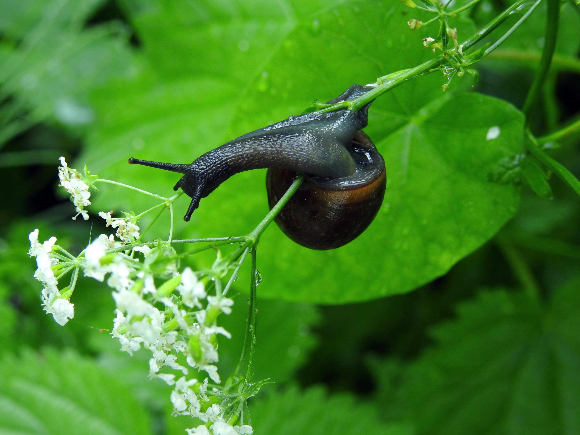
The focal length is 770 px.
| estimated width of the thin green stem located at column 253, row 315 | 1 mm |
